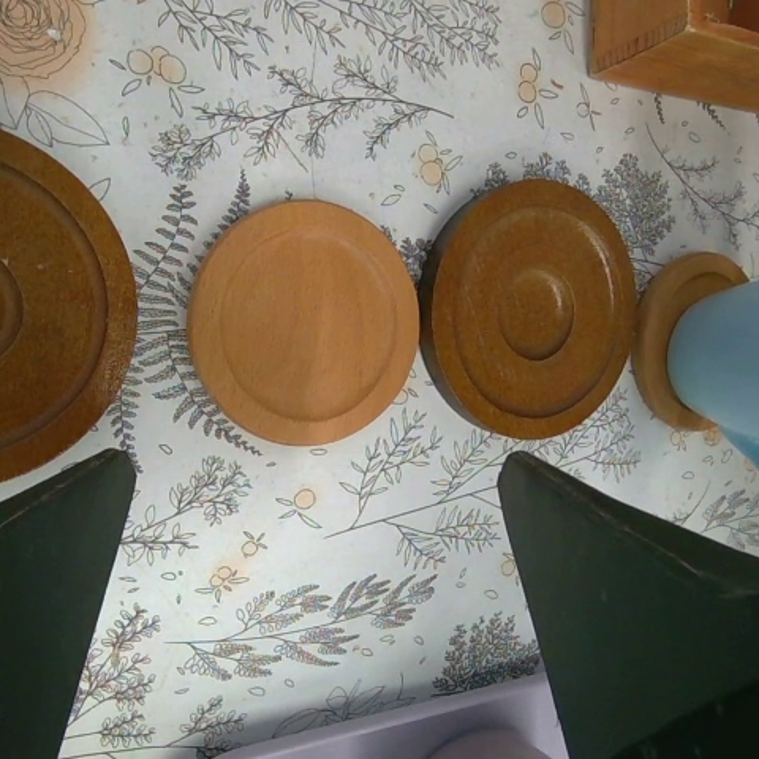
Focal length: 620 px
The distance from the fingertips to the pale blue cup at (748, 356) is 8.4in.
